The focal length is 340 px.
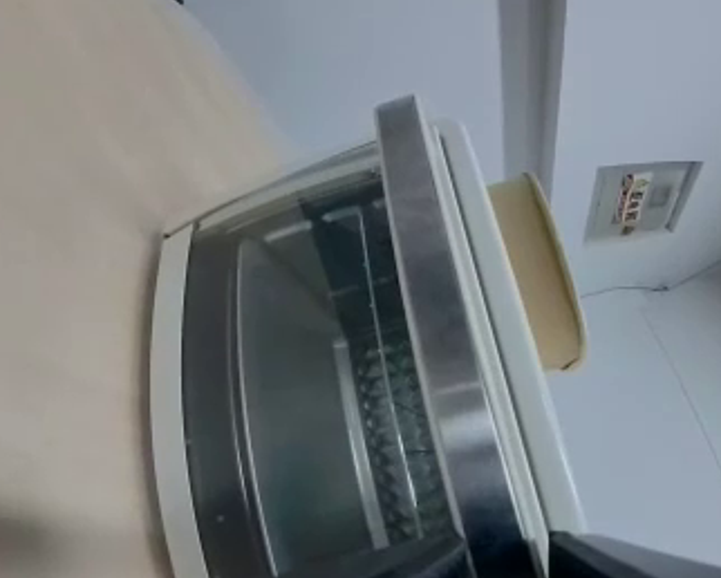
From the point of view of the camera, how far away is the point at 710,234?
4.154 feet

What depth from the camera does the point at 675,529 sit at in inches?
32.28

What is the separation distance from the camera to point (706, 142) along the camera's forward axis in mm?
928

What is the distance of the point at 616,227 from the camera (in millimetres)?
1345

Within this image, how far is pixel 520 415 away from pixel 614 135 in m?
1.37

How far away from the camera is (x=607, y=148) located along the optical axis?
105.5 centimetres

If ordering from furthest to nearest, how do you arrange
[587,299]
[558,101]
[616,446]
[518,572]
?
[587,299] → [616,446] → [558,101] → [518,572]

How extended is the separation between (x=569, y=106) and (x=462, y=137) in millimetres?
1088

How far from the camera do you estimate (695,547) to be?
0.71m

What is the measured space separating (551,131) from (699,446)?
5.546ft

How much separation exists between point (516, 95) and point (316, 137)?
698 mm

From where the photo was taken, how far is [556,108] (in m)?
0.99

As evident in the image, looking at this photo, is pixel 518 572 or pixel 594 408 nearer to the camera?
pixel 518 572

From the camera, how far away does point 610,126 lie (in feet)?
3.25

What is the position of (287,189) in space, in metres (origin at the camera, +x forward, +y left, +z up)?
(0.245, 0.050, 0.066)

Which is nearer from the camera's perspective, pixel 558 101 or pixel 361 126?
pixel 558 101

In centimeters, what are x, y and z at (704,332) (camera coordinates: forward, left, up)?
(128.8, -195.0, -14.0)
